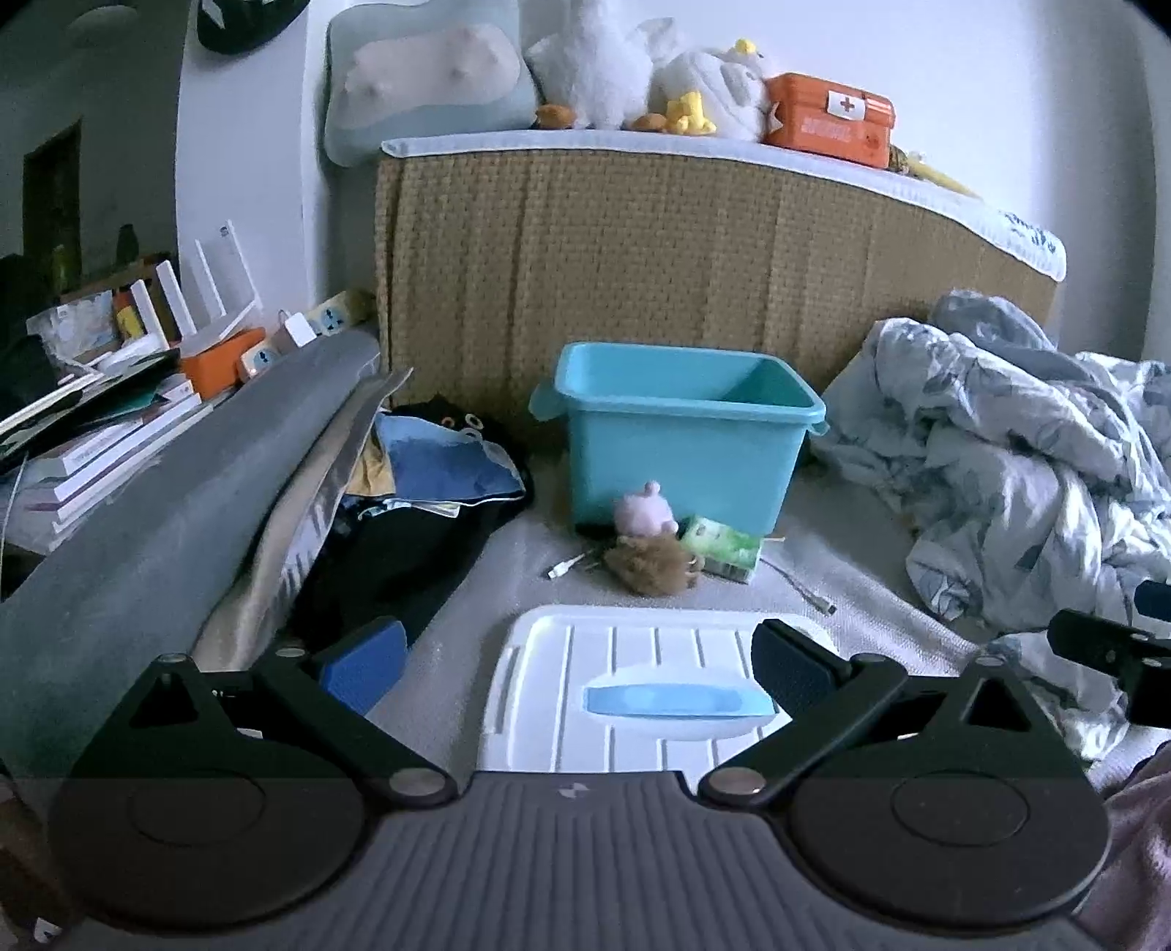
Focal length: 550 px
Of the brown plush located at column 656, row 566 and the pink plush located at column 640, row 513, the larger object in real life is the brown plush.
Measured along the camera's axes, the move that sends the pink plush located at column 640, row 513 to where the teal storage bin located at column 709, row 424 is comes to 6.3 centimetres to the right, 7.9 centimetres up and 0.4 centimetres back.
